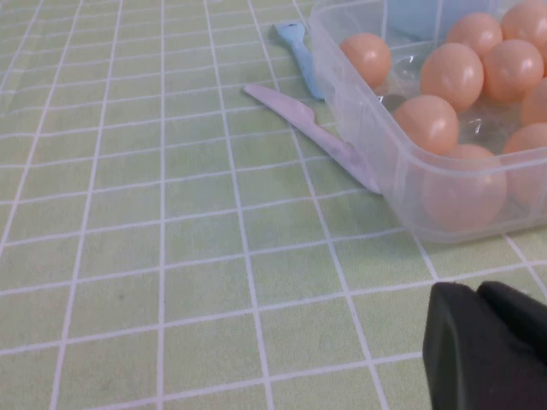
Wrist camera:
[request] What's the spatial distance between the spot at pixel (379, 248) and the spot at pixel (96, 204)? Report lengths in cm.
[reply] roughly 18.4 centimetres
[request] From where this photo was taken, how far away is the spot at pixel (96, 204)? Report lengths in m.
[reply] Its depth is about 0.341 metres.
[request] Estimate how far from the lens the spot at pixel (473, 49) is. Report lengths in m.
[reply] Estimated at 0.389 metres.
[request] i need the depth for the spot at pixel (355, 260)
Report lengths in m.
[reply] The spot at pixel (355, 260) sits about 0.285 metres away.
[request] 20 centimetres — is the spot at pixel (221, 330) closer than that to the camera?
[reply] No.
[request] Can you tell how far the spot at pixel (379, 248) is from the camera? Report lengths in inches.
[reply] It's 11.4 inches away.
